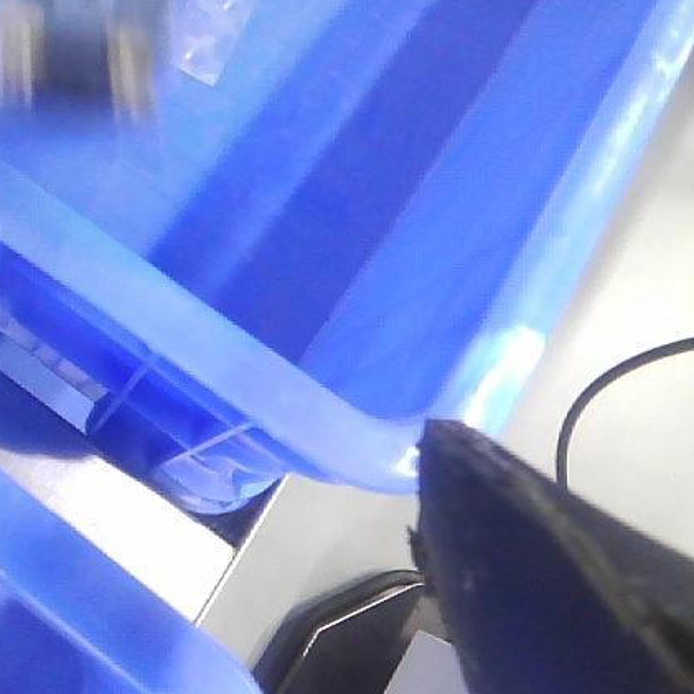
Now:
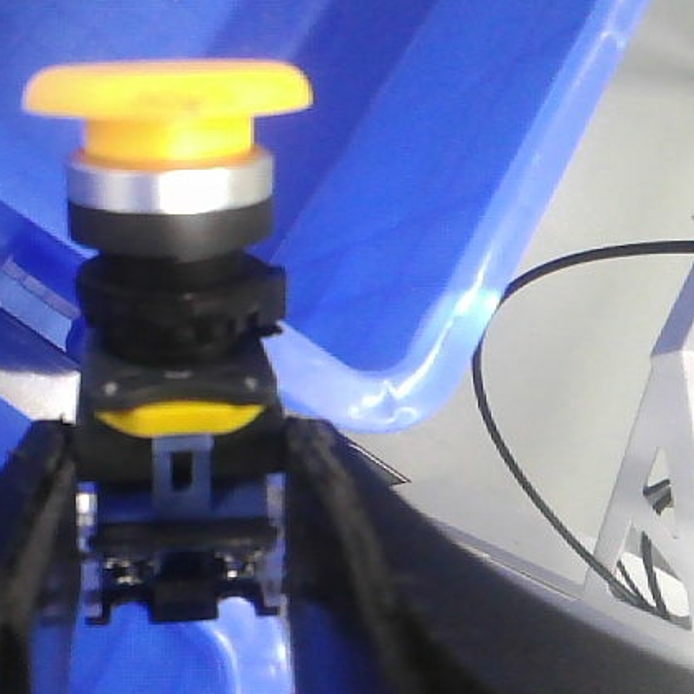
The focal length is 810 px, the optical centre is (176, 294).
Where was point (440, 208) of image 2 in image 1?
[478, 254]
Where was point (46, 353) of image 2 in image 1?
[65, 434]
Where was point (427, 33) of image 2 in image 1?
[475, 112]
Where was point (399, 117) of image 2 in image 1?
[444, 188]
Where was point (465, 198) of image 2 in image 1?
[503, 239]
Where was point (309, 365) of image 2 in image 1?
[317, 410]
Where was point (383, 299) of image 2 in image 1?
[415, 352]
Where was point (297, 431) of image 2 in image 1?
on the gripper
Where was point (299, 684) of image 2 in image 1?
on the gripper
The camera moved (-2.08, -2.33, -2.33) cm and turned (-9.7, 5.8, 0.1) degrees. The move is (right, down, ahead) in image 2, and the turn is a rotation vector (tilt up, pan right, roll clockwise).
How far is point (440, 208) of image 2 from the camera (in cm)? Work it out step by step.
In image 1: (478, 254)
Lens distortion: small
Without the rotation = (478, 254) rotated by (9.7, -5.8, -0.1) degrees = (393, 117)
Disparity in y = 117 − 208 = -91 px
Pixels from centre = 117 − 294 = -177 px
Depth = (focal length × move down − pixels from centre × move ahead) / disparity = (810 × (-2.33) − (-177) × (-2.33)) / (-91) = (-1887.3 − 412.41) / (-91) = -2299.71 / (-91) = 25.3 cm
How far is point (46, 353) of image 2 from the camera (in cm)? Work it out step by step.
In image 1: (65, 434)
Lens distortion: small
Without the rotation = (65, 434) rotated by (9.7, -5.8, -0.1) degrees = (-18, 297)
Disparity in x = -18 − 46 = -64 px
Pixels from centre = -18 − 176 = -194 px
Depth = (focal length × move right − pixels from centre × move ahead) / disparity = (810 × (-2.08) − (-194) × (-2.33)) / (-64) = (-1684.8 − 452.02) / (-64) = -2136.82 / (-64) = 33.4 cm
